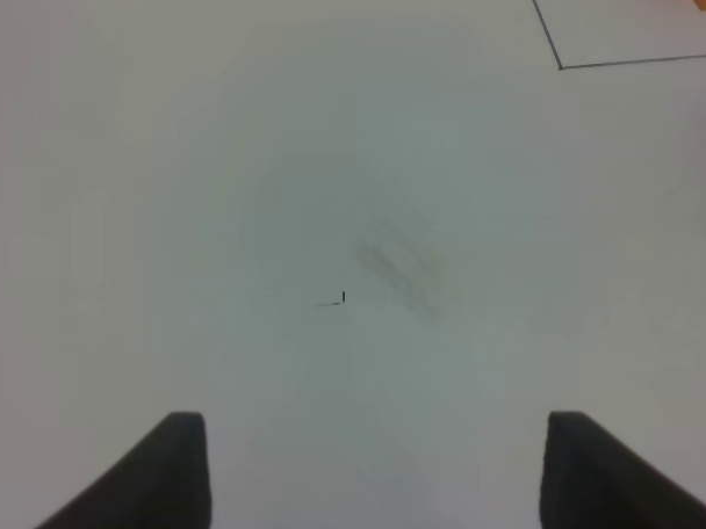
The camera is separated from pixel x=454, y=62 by 51.5 centimetres.
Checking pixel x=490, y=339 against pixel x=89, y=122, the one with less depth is pixel x=490, y=339.
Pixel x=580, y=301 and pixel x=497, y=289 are 4.7 centimetres apart.
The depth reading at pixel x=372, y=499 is 34.8 centimetres.
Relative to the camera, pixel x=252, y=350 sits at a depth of 39.3 centimetres.
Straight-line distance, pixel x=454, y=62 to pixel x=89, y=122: 26.0 centimetres.
